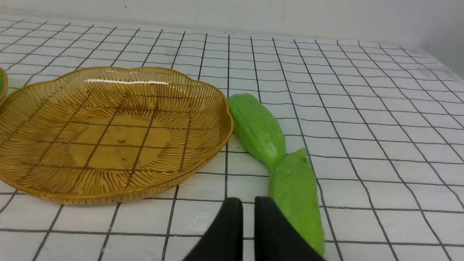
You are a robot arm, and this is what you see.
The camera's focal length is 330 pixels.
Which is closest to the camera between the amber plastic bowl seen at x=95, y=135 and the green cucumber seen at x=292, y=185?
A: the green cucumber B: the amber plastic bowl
A
